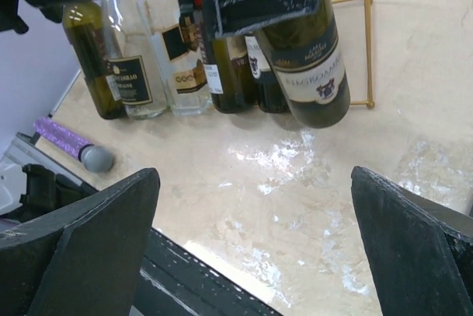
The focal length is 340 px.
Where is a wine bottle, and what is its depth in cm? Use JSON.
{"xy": [131, 54], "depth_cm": 54.3}
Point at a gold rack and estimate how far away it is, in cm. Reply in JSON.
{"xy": [369, 102], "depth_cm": 49.9}
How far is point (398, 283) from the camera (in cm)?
10.1
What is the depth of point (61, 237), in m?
0.080
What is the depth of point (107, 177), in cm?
64.1
